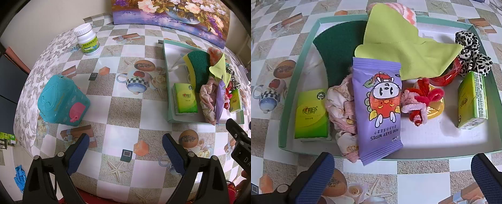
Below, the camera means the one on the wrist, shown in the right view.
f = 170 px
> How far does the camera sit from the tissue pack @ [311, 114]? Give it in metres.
0.192 metres
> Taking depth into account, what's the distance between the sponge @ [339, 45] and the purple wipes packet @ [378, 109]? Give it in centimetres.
9.5 centimetres
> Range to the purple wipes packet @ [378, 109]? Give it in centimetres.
15.7 centimetres
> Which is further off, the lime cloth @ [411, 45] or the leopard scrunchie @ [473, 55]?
the leopard scrunchie
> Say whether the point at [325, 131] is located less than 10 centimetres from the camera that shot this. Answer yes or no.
no
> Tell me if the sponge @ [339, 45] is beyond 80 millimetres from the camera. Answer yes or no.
yes
